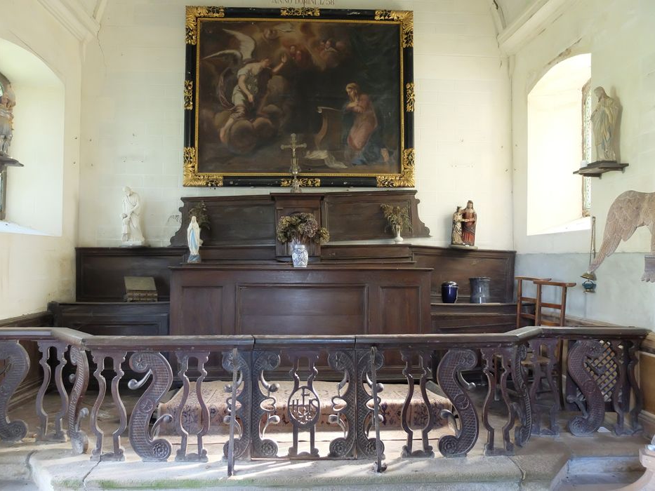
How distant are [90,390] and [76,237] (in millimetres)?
2009

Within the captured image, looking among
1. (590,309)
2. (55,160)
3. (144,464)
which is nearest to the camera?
(144,464)

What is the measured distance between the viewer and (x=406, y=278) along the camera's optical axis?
17.9 ft

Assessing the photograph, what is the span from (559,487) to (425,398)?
1153 mm

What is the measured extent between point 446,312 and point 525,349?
248 centimetres

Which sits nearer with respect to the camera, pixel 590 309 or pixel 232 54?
pixel 590 309

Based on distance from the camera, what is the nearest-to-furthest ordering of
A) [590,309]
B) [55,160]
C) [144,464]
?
[144,464]
[590,309]
[55,160]

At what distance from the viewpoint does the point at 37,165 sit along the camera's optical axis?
239 inches

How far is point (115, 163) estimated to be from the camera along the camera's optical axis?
22.1 ft

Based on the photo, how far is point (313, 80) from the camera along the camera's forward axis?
694cm

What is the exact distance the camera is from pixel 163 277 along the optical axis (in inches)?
262

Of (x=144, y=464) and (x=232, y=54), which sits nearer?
(x=144, y=464)

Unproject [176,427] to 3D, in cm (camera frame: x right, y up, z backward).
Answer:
(-114, -138, -389)

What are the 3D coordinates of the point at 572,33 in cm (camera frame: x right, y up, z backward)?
(268, 232, -564)

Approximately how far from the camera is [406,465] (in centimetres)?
333

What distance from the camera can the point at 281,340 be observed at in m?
3.39

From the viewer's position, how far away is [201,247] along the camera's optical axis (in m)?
6.66

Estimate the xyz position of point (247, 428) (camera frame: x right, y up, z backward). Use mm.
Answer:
(-524, -1200, -3362)

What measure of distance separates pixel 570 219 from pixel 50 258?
20.4 feet

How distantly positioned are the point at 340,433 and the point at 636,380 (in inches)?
98.3

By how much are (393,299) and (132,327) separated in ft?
9.91

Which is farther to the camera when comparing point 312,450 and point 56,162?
point 56,162

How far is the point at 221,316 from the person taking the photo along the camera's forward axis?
5387 millimetres
